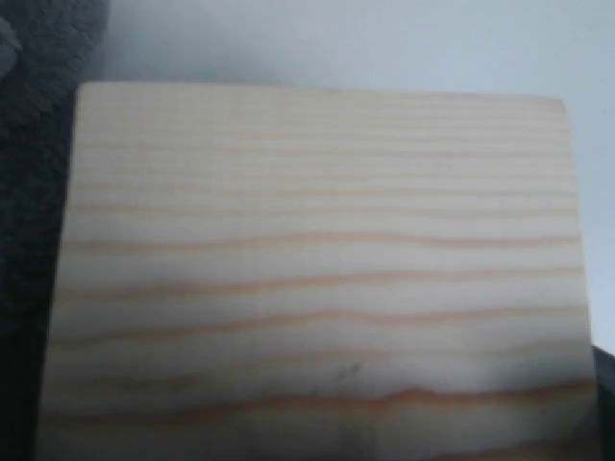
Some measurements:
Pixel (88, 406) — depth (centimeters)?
about 6 cm
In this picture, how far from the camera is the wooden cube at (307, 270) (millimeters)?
about 64 mm
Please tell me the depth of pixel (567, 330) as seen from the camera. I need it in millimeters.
about 67 mm
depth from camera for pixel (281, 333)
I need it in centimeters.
about 6 cm
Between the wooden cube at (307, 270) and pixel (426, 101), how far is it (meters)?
about 0.03 m
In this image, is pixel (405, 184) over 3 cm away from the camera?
yes
